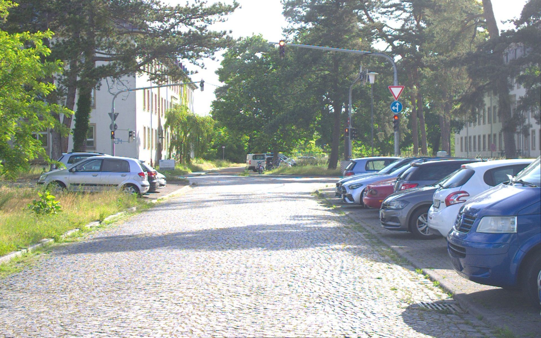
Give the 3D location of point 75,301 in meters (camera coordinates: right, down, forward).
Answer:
(-2.05, 1.43, 10.21)

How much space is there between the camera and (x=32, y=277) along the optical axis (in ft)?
41.0

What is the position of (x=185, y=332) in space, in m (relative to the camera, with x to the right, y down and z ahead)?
(-0.72, 1.44, 8.39)

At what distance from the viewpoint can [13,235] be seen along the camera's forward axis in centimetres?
1651

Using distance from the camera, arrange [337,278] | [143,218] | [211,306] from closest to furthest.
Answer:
[211,306] → [337,278] → [143,218]

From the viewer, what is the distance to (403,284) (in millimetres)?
12133

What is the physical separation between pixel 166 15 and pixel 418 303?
46.1m

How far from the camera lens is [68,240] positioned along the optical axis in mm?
17811

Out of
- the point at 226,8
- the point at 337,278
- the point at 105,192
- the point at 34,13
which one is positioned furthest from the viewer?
the point at 226,8

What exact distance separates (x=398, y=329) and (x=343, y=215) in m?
17.2

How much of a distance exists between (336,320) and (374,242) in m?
8.98

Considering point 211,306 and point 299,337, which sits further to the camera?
point 211,306

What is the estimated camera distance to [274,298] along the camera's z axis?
10.5m

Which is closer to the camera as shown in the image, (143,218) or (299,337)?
(299,337)

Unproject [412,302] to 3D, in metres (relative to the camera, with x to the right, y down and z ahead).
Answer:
(1.57, 1.50, 10.61)

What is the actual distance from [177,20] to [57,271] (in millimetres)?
42268

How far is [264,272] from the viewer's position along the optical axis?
492 inches

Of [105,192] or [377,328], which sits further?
[105,192]

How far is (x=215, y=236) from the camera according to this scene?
18.0 metres

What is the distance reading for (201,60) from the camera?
52.7 m

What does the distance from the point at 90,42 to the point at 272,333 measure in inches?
1712

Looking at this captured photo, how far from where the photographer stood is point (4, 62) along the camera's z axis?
31.6 m

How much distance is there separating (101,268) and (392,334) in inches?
225
